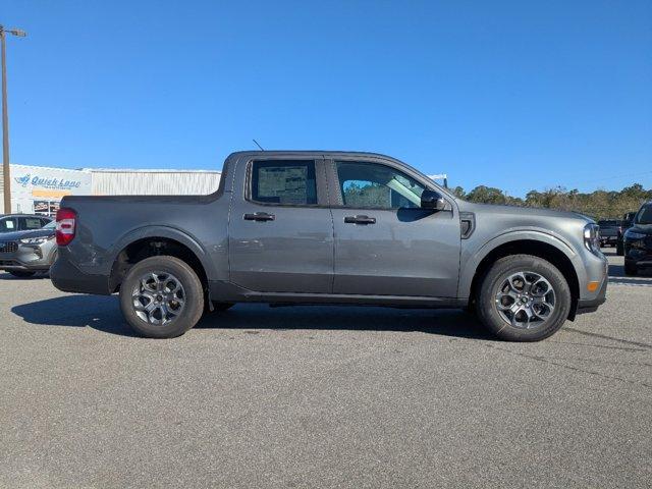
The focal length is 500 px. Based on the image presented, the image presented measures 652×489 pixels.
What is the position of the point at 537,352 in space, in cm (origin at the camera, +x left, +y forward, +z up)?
(-195, 465, -100)

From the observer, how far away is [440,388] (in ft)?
12.2

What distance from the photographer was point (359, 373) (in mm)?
4070

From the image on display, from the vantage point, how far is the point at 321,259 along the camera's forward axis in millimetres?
5066

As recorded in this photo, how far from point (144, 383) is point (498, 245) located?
11.4 feet

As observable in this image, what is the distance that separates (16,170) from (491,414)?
106 ft

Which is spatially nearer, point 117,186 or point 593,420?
point 593,420

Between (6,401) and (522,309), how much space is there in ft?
14.6

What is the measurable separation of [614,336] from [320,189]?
135 inches

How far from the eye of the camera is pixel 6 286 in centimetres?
959

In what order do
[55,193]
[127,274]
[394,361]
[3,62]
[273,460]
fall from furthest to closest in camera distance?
[55,193], [3,62], [127,274], [394,361], [273,460]

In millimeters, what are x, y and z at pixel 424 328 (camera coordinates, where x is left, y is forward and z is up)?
(-1105, 5660, -944)

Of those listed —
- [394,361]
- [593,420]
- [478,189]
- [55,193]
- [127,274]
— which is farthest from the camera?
[478,189]

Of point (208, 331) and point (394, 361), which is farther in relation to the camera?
point (208, 331)

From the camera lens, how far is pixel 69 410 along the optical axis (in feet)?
11.1

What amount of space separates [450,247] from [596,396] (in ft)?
6.21

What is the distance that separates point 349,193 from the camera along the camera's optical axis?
5.20 meters

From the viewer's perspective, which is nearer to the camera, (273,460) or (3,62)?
(273,460)

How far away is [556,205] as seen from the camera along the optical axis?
147 ft

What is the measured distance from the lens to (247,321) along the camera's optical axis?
606 cm

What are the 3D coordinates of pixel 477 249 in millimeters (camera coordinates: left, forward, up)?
(-1498, 4988, -45)

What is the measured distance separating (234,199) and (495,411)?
3210mm

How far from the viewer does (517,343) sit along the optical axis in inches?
196
